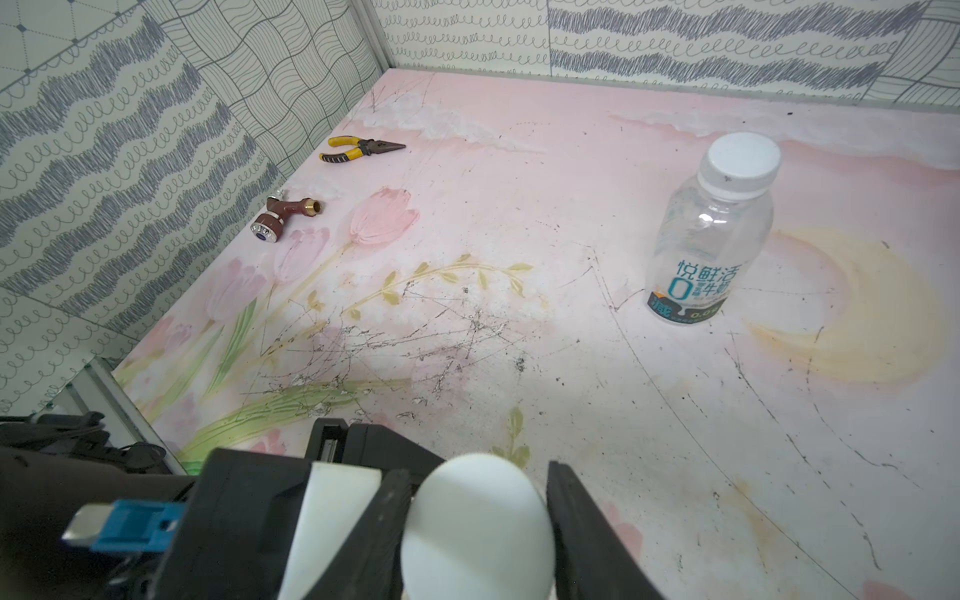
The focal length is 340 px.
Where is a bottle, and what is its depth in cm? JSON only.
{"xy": [718, 219], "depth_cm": 22.7}
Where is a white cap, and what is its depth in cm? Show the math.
Position in the image: (741, 159)
Edges: (726, 200), (752, 133)
Span in pixels = √((752 - 726)² + (200 - 133)²) = 72 px
Physical span ≈ 4.2 cm
Distance = focal length × physical span / span in pixels = 340 × 4.2 / 72 = 19.8 cm
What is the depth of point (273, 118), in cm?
61.4
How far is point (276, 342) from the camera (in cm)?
43.8
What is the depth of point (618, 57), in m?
0.52
